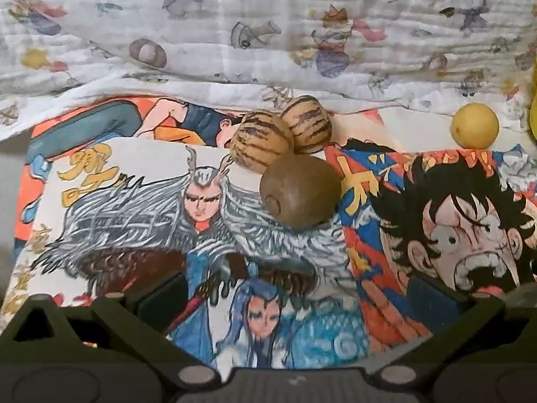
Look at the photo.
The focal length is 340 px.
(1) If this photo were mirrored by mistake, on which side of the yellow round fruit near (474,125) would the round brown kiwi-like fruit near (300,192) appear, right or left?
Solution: right
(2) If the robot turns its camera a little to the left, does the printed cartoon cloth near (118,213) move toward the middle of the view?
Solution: yes
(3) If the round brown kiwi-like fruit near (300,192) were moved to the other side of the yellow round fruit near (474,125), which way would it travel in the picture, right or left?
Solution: right
